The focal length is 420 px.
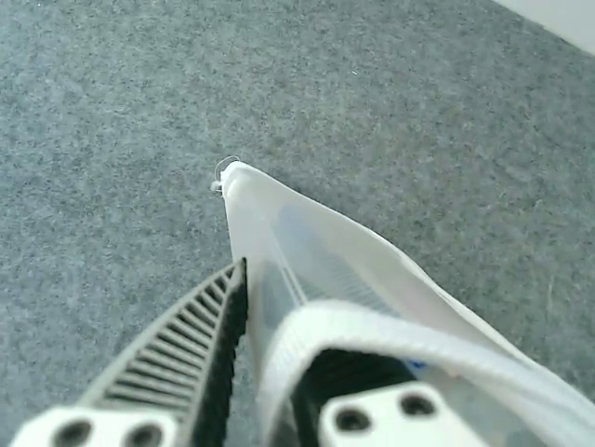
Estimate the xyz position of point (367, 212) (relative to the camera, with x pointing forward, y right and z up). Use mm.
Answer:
(332, 56, 9)

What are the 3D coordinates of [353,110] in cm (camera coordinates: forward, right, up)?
(35.8, 4.9, 9.7)

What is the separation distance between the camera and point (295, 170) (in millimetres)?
335

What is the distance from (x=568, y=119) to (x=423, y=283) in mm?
215

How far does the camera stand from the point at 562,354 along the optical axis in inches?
12.48

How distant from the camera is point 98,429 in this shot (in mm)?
71

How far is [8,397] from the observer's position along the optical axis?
0.878ft

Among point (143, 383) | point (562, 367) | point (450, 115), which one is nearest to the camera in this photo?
point (143, 383)

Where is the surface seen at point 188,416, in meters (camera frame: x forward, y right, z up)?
(0.080, -0.020, -0.036)

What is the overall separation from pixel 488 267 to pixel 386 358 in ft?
0.893

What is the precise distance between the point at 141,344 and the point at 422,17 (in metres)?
0.401

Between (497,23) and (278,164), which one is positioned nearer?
(278,164)

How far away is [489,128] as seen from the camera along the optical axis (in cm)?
36.9

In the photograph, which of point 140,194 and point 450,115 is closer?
point 140,194

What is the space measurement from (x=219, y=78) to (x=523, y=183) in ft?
0.887

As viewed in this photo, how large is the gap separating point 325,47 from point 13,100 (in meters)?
0.257

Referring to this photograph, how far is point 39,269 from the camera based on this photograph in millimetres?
292

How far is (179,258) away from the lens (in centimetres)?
30.5

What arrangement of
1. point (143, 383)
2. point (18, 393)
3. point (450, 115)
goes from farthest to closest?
1. point (450, 115)
2. point (18, 393)
3. point (143, 383)

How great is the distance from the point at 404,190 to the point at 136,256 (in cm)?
21.3

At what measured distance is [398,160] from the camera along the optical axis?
1.144 ft

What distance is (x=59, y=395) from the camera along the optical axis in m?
0.271
